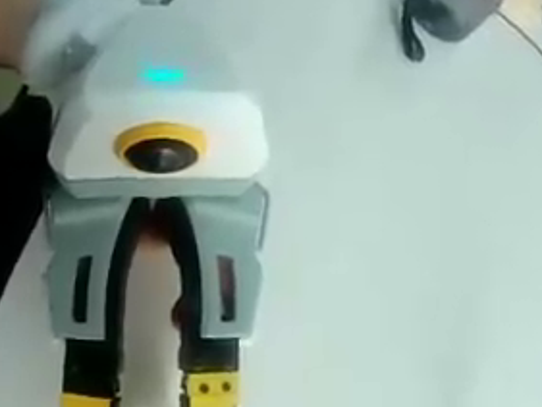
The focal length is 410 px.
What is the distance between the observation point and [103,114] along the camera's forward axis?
0.105 metres

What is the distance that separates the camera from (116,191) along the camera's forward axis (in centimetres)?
15.2

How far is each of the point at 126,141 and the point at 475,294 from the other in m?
0.292

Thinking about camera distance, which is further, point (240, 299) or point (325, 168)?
point (325, 168)

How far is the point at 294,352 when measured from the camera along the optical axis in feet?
0.797

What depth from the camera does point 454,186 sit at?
0.320 meters

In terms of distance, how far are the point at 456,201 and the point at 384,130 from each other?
8.1 centimetres

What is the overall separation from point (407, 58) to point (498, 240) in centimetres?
17.2

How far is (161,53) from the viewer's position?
11.3 centimetres

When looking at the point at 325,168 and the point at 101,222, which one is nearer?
the point at 101,222

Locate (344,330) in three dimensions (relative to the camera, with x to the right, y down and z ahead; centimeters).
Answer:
(5.0, 7.9, 25.7)

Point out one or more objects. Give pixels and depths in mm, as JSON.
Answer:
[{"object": "table", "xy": [388, 255], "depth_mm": 281}, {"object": "bottle", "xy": [147, 380], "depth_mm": 211}]

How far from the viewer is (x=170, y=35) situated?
117 mm

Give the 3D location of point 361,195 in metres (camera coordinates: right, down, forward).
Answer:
(0.064, -0.008, 0.288)

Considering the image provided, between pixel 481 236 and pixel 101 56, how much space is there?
0.314 meters

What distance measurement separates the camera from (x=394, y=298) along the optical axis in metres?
0.274

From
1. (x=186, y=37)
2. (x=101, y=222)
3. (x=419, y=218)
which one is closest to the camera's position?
(x=186, y=37)

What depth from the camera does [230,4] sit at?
31.0cm
